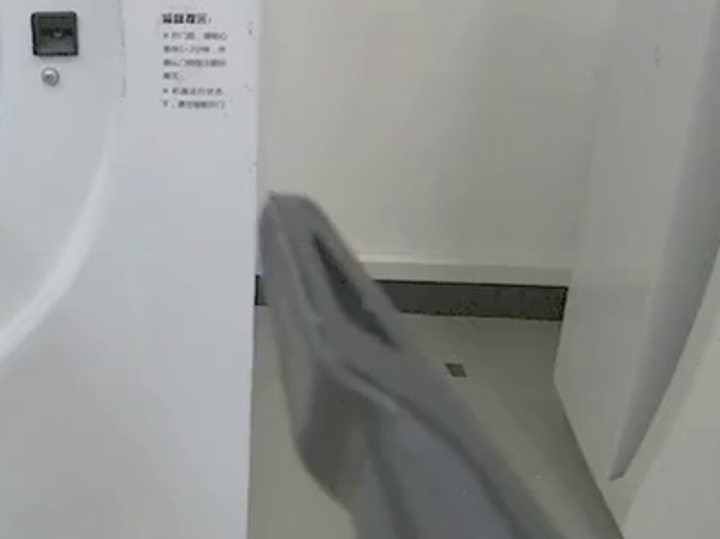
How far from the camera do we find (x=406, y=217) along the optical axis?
1035 mm

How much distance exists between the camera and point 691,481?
0.79m

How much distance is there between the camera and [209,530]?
0.55m

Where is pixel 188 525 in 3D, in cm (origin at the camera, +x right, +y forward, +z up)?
(-10.0, 55.0, -15.1)

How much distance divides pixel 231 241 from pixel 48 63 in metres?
0.13

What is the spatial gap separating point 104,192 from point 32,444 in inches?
6.72

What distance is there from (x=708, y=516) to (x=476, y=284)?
34.5 cm

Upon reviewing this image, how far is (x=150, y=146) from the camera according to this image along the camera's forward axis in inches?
16.60

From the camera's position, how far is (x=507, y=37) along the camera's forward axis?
94.0cm

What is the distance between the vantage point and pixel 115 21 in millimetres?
400

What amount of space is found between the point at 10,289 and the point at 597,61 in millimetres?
667

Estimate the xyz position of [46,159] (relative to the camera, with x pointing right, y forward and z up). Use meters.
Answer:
(-0.153, 0.439, 0.055)

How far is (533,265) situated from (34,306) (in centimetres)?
69.7

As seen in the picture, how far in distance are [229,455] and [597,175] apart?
0.46m

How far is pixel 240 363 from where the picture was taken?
49.2cm

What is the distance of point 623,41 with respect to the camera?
0.77 meters

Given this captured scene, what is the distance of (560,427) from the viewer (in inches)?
38.17

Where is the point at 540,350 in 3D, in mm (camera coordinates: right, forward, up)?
(178, 1069, -81)
